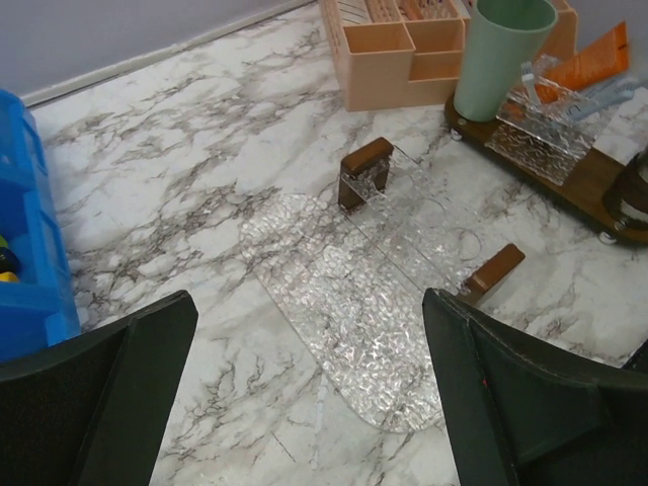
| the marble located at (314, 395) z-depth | 0.357 meters |
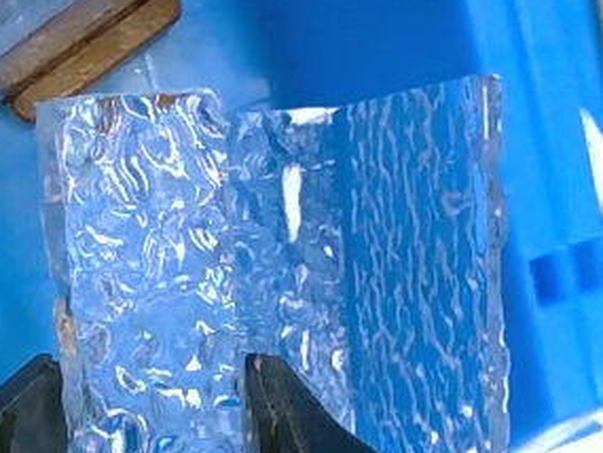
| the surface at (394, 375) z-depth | 0.168 meters |
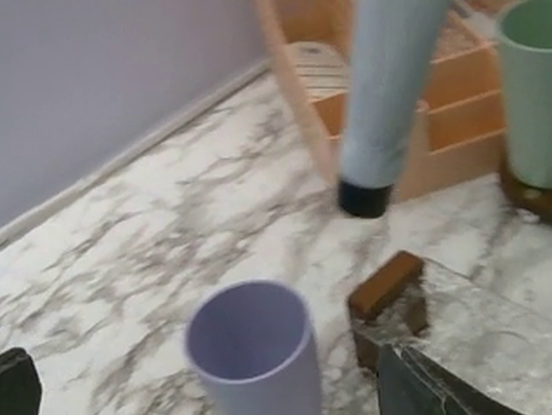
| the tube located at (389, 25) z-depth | 0.279 meters |
